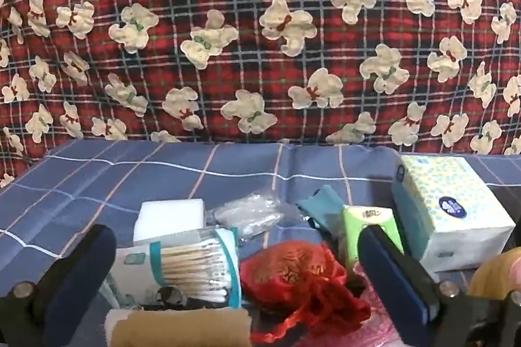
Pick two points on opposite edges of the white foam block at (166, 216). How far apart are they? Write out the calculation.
Actual span: about 6.1 cm
Edge pixels: (135, 223), (204, 208)
Span in pixels = sqrt((204 - 135)^2 + (223 - 208)^2) = 71 px
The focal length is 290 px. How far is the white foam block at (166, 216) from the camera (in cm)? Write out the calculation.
Depth = focal length * actual span / span in pixels = 290 * 6.1 / 71 = 24.9 cm
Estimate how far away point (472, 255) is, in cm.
17.4
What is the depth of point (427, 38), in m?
0.325
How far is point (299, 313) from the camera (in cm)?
11.8
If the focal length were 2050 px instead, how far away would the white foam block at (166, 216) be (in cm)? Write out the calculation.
Depth = focal length * actual span / span in pixels = 2050 * 6.1 / 71 = 176.1 cm
